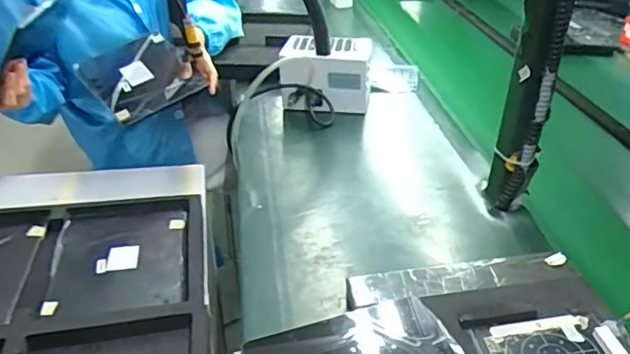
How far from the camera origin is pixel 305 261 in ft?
2.21

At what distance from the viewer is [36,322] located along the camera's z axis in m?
0.71

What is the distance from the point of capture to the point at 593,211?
2.877 ft

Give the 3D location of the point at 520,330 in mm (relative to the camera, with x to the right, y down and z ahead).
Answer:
(202, 151, 524)

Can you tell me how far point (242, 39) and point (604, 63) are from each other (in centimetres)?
92.5

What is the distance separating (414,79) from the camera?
1.15 meters

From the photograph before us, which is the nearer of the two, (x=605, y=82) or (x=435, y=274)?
(x=435, y=274)

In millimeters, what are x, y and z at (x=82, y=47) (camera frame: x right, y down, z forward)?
(-418, -234, 1129)

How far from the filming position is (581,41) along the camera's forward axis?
1.42 m

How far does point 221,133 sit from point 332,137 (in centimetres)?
45.9

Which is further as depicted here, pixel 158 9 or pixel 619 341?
pixel 158 9

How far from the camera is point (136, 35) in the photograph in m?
1.20

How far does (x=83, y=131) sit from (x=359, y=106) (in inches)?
23.07

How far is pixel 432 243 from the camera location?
70.2cm

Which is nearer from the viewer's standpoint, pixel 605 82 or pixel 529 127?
pixel 529 127

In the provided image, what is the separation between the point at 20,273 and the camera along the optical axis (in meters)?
0.81

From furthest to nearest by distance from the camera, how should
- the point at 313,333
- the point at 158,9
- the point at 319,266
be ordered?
1. the point at 158,9
2. the point at 319,266
3. the point at 313,333

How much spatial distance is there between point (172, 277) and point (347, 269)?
0.920ft

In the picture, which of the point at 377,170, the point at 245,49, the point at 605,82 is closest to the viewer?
the point at 377,170

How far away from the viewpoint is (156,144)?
4.137ft

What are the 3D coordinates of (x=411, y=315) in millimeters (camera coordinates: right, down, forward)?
(88, 126, 498)

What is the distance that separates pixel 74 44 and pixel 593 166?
963 millimetres

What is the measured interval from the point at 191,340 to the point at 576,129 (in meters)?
0.74
